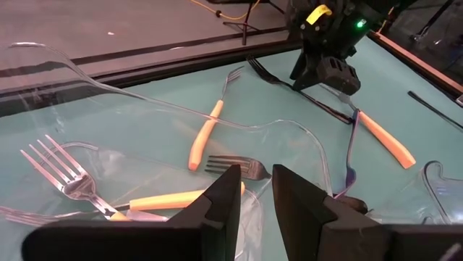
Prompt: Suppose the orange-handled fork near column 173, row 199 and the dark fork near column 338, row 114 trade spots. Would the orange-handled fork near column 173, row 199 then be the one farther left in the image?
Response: no

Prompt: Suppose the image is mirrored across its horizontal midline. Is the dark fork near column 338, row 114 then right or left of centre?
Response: right

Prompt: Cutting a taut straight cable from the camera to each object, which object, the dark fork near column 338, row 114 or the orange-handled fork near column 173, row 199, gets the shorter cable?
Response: the orange-handled fork

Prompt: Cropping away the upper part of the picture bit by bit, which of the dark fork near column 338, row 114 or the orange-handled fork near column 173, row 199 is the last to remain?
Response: the orange-handled fork

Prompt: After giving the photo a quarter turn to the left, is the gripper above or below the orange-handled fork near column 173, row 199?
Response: above

